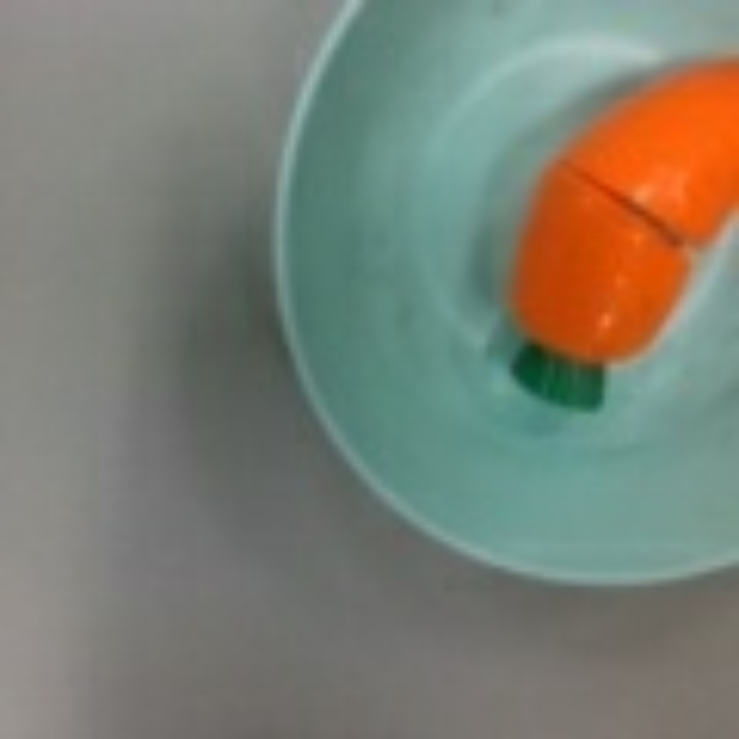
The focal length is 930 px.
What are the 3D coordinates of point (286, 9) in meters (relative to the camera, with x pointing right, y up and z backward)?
(-0.024, 0.085, -0.205)

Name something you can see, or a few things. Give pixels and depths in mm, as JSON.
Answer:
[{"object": "orange toy carrot", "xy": [637, 230], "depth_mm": 176}]

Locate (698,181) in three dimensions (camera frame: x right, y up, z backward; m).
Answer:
(0.056, 0.041, -0.176)

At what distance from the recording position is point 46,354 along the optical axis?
0.22m

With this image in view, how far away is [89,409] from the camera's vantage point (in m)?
0.22

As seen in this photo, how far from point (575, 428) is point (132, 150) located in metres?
0.12

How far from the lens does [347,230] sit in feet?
0.63

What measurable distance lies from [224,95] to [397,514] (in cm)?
10.6

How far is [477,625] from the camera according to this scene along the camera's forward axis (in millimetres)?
238

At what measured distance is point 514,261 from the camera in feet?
0.62

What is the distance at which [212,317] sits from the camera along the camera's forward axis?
217mm

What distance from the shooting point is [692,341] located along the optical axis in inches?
8.62

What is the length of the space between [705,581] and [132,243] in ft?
0.54

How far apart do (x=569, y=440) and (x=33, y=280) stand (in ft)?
0.42

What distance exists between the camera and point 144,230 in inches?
8.35
